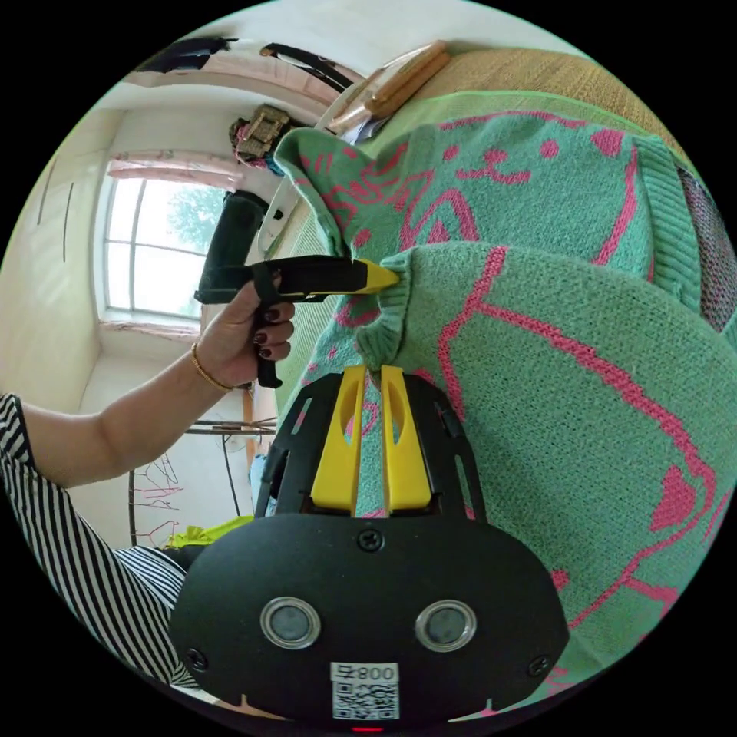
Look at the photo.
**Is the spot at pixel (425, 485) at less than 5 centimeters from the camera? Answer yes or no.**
no

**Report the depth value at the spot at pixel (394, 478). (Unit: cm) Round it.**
7 centimeters

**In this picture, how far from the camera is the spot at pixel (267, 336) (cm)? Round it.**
17 centimeters

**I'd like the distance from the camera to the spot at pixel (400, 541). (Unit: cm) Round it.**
4 centimeters

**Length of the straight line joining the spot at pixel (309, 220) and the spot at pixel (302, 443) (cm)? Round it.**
62 centimeters

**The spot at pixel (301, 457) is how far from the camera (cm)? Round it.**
7 centimeters

